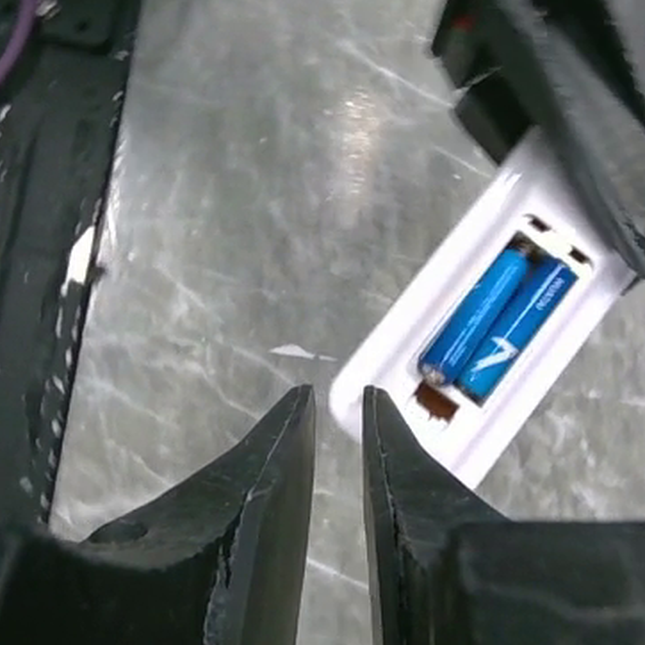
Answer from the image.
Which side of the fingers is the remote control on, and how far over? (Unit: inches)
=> right 0.5 inches
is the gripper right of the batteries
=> no
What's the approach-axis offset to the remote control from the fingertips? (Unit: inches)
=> approximately 1.1 inches
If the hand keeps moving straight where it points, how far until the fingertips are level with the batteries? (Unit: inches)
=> approximately 1.5 inches
